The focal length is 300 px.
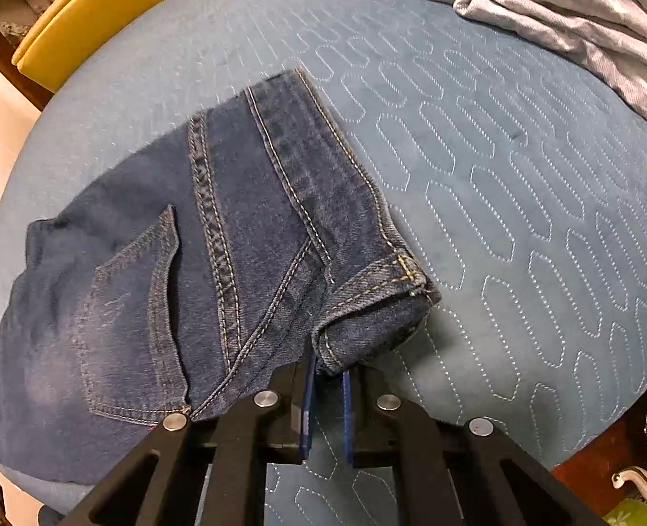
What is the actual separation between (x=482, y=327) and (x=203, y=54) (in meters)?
0.43

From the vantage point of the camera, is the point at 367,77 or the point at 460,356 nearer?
the point at 460,356

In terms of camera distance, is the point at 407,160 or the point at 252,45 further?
the point at 252,45

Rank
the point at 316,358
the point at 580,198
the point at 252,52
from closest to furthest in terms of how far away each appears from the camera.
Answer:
1. the point at 316,358
2. the point at 580,198
3. the point at 252,52

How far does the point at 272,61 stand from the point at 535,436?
0.36 meters

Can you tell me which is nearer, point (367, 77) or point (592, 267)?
point (592, 267)

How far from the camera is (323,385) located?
132 mm

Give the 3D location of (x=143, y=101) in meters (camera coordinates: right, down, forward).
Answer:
(-0.237, -0.211, 0.292)

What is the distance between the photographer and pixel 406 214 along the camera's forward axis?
0.506 feet

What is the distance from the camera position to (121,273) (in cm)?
18.3

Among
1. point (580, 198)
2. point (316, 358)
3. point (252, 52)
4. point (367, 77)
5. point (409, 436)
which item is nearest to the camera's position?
point (409, 436)

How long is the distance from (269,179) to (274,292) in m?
0.07

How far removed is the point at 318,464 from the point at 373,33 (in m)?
0.36

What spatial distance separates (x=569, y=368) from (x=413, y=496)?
125mm

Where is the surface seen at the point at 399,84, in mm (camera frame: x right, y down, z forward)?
(57, -139, 196)

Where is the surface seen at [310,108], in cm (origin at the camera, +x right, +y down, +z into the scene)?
(-1.0, -10.7, 18.7)

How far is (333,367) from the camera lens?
104 millimetres

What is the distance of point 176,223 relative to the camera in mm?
182

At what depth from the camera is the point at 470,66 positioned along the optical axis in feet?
0.63

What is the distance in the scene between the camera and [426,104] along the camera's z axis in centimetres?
18.3

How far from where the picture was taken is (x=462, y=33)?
0.709 feet

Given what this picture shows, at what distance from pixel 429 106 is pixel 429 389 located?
0.18 meters

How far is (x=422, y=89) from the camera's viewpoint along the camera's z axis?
0.621 feet
